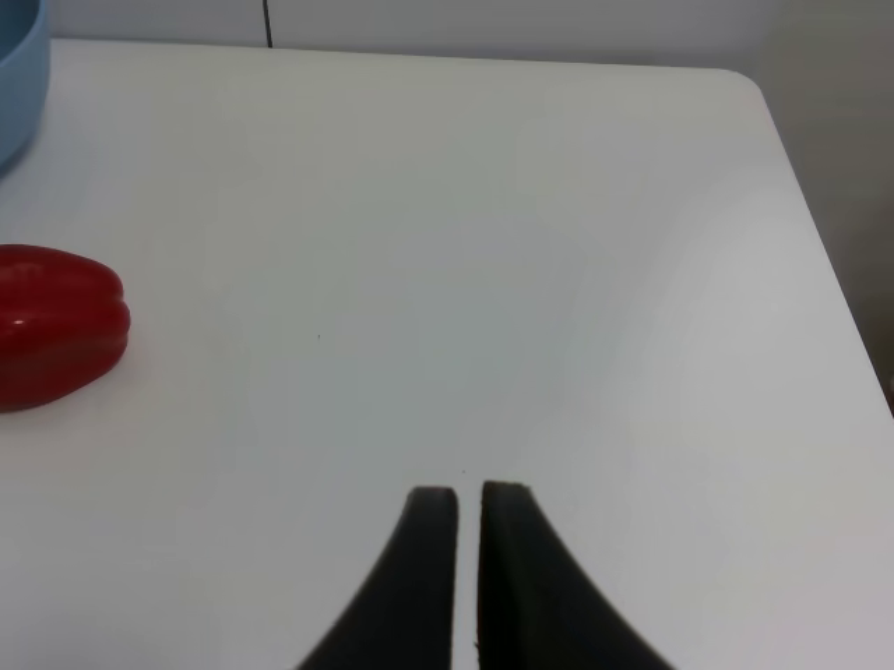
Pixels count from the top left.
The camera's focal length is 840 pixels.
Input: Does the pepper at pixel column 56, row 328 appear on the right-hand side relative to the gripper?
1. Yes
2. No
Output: 2
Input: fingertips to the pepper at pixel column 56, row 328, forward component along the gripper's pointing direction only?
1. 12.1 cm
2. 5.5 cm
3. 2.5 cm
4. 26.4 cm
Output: 4
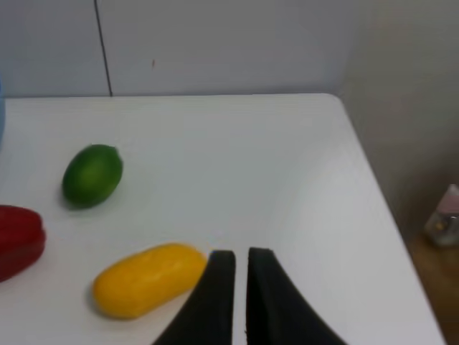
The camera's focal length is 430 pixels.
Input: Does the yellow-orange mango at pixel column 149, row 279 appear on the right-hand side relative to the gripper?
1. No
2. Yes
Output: 1
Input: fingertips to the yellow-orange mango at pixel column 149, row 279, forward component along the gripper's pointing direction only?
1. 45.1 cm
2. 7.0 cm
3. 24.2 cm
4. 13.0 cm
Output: 3
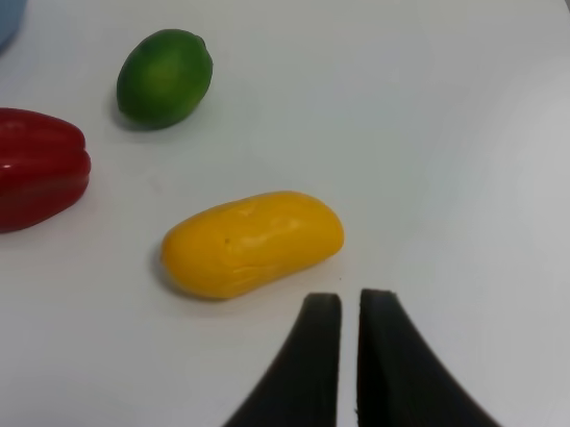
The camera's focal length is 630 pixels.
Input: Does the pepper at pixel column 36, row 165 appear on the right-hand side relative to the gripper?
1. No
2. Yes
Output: 1
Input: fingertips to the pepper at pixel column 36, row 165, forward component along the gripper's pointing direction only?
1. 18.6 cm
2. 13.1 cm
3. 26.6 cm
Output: 3
